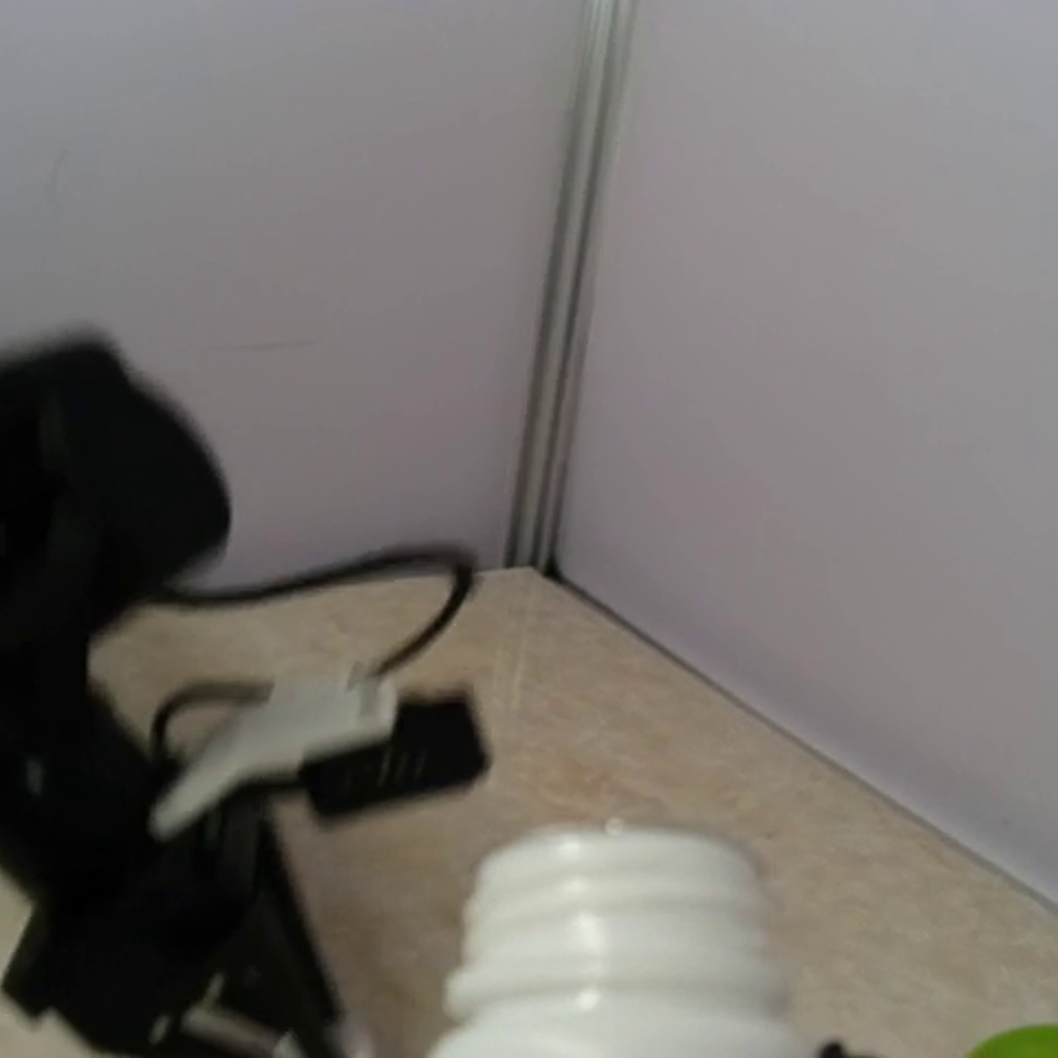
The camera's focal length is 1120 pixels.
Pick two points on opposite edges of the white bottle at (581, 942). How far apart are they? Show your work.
Physical span ≈ 2.4 cm
Edge pixels: (466, 942), (770, 942)
Span in pixels = 770 - 466 = 304 px
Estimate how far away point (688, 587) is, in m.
0.86
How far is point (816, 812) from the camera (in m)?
0.65
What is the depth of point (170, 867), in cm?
27.1
